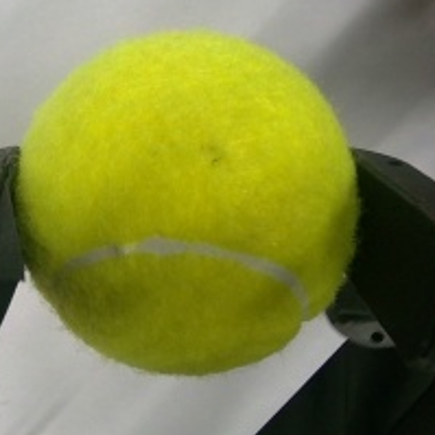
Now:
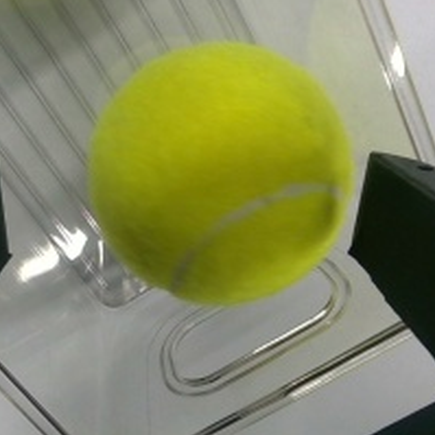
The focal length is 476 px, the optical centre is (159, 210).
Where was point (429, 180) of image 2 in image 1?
on the gripper
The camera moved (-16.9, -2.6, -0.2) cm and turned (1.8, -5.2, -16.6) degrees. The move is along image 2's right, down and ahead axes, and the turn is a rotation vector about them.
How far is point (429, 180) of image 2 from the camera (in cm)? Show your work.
Same point in image 1: it moves with the camera, so can't triangulate
Depth by eye ≈ 8.8 cm
